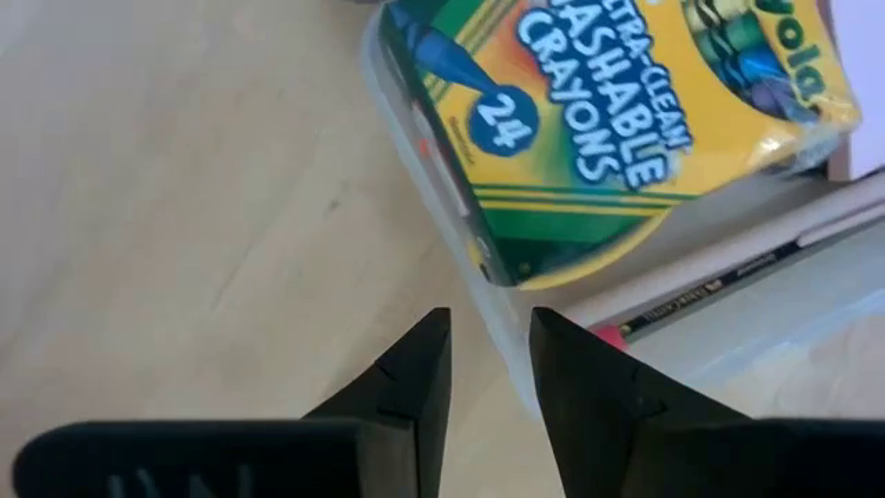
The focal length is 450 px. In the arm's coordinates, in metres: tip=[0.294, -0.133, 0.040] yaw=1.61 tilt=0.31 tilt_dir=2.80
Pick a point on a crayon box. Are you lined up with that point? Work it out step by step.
Crayon box: at (600, 105)
Spot straight below the gripper: (460, 300)
Offset right in the image ≈ 0.025 m
Offset up in the image ≈ 0.053 m
Image right, in the arm's axes = (cos(yaw), sin(yaw)) = (cos(1.61), sin(1.61)) = (-0.039, 0.999)
Image up, in the arm's axes = (-sin(yaw), cos(yaw)) = (-0.999, -0.039)
Move = offset right * image right + offset up * image up = 0.025 * (-0.039, 0.999) + 0.053 * (-0.999, -0.039) = (-0.054, 0.023) m
New position = tip + move = (0.294, -0.133) + (-0.054, 0.023) = (0.240, -0.110) m
Distance to move = sqrt((-0.054)^2 + 0.023^2) = 0.059 m
Lined up (within 0.02 m)? 0.059 >= 0.02, so no
